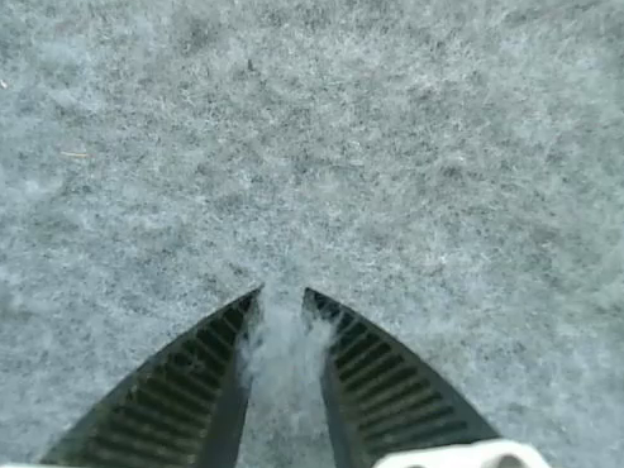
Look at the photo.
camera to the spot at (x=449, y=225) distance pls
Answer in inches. 5.6 inches
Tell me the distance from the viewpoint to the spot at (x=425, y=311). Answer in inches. 5.5 inches
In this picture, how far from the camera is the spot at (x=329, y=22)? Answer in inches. 5.8 inches
